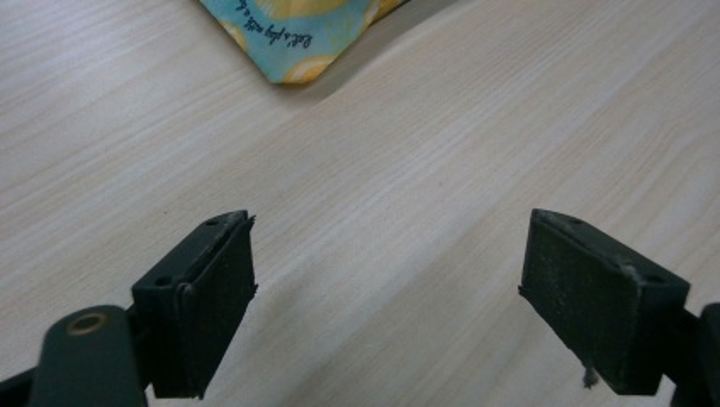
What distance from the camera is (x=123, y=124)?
157mm

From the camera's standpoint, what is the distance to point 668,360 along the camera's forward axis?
2.54 inches

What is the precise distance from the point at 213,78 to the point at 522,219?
15.2 cm

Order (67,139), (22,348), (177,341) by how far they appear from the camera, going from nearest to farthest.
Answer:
(177,341), (22,348), (67,139)

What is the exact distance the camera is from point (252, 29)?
168 mm

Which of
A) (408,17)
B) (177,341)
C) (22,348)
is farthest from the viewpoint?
(408,17)

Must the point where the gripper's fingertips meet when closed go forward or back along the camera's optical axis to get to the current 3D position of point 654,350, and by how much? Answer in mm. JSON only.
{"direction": "back", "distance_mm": 49}

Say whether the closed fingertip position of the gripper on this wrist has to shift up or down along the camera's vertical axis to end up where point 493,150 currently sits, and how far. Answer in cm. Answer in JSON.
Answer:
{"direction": "up", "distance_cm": 3.1}

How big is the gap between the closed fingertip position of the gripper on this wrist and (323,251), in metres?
0.04

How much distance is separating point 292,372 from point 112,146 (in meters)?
0.12

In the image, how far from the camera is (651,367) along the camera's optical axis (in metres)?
0.07

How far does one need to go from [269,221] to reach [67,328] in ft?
0.28

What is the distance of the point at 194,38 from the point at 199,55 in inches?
0.52

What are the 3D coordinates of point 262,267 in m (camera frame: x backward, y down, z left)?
(-0.139, 0.024, 0.037)

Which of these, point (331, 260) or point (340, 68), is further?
point (340, 68)

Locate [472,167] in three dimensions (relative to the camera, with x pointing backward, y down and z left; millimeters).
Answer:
(-158, -16, -48)

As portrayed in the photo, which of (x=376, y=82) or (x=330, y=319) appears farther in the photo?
(x=376, y=82)

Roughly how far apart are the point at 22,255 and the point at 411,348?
14.0 centimetres

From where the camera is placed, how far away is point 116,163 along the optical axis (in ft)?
0.49

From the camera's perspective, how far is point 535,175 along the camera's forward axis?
158 mm

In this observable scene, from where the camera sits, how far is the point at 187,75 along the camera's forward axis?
17.3 centimetres

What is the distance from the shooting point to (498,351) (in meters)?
0.13

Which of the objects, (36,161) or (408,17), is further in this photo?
(408,17)

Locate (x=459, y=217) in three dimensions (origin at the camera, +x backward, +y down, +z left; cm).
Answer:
(-14.9, 0.6, -4.0)

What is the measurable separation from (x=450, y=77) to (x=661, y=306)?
0.472ft

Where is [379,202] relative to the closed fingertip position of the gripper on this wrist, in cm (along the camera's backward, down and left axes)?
(-3.5, -0.8, 0.2)

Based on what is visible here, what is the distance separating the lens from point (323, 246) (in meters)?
0.14
